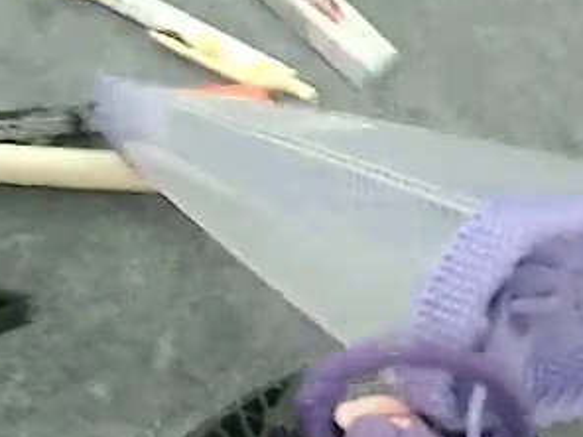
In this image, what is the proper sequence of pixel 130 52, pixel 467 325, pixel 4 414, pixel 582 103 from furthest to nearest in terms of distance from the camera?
pixel 582 103 > pixel 130 52 > pixel 4 414 > pixel 467 325

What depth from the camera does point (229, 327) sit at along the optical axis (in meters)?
0.30

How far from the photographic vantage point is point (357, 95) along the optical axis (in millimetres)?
343

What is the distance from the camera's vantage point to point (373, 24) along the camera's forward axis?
357 mm

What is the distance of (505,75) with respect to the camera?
1.192 feet

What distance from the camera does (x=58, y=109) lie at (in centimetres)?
31.2

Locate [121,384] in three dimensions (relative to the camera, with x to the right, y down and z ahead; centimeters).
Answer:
(-5.2, 5.1, 28.2)

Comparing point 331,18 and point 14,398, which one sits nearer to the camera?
point 14,398

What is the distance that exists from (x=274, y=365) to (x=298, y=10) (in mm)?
133

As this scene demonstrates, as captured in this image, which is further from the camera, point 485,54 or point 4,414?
point 485,54

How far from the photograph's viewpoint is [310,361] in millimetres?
298

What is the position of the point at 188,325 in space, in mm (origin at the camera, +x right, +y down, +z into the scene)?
(-33, 35, 293)

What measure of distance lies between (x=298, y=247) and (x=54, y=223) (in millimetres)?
168

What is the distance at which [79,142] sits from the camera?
309mm

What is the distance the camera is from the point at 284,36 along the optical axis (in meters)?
0.35

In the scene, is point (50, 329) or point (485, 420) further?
point (50, 329)

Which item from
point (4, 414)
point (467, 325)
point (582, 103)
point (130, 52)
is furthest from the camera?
point (582, 103)

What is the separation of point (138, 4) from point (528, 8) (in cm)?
16.4

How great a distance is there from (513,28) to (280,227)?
0.841 ft

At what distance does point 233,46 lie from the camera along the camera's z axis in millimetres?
330

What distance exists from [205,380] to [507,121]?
161mm

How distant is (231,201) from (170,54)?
17.9 cm

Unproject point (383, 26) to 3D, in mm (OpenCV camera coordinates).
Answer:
(37, -77, 358)
